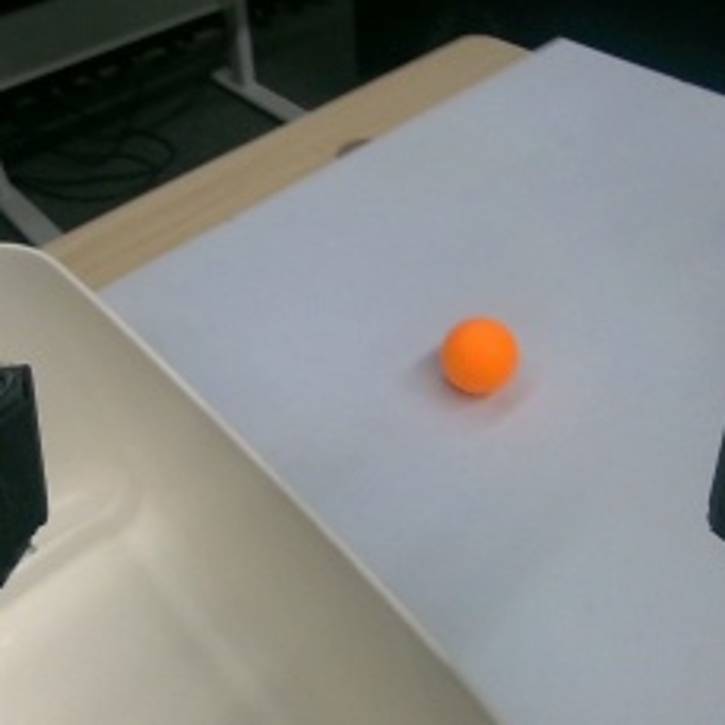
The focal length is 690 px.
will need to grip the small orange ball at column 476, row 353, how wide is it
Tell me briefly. About 4.1 cm.
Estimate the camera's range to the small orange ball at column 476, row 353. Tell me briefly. Somewhere near 35.4 cm.
